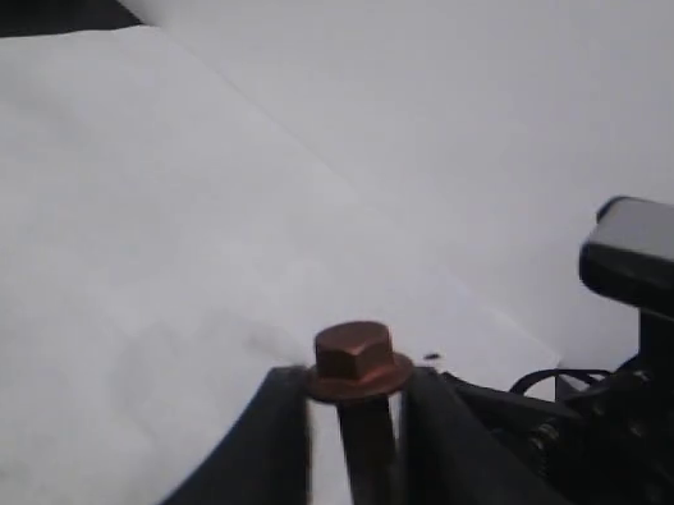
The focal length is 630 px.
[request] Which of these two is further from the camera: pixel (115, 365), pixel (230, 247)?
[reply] Measured from the camera, the farther of pixel (115, 365) and pixel (230, 247) is pixel (230, 247).
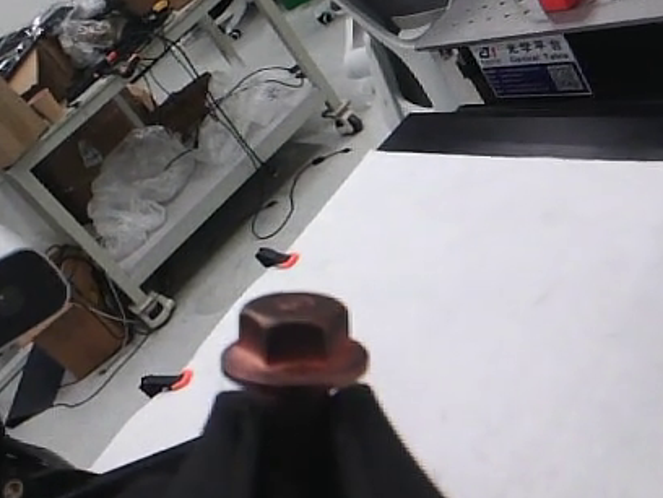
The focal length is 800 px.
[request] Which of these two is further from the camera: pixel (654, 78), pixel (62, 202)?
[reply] Measured from the camera, the farther of pixel (654, 78) and pixel (62, 202) is pixel (62, 202).
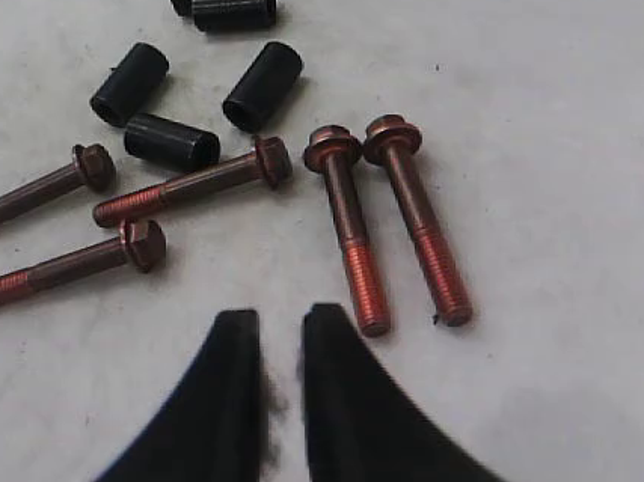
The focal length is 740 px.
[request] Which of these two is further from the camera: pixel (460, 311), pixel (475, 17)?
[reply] Measured from the camera, the farther of pixel (460, 311) and pixel (475, 17) is pixel (475, 17).
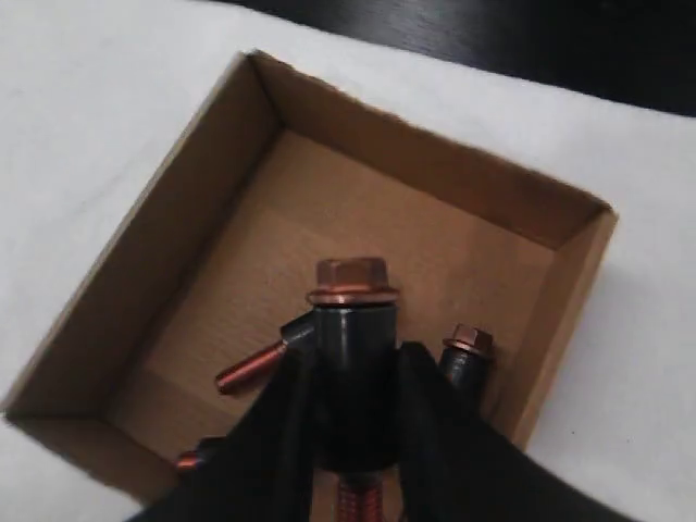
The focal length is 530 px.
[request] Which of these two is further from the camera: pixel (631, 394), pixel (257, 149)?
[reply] Measured from the camera, the farther of pixel (631, 394) and pixel (257, 149) is pixel (257, 149).
